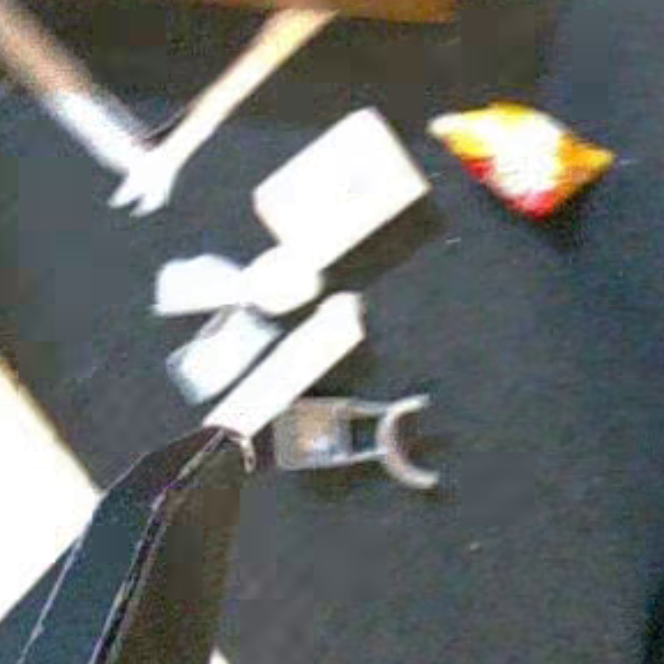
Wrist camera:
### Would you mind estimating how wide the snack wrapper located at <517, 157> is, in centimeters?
The snack wrapper located at <517, 157>: about 7.1 centimeters.

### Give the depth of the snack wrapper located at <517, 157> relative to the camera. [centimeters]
Maybe 68.1 centimeters.

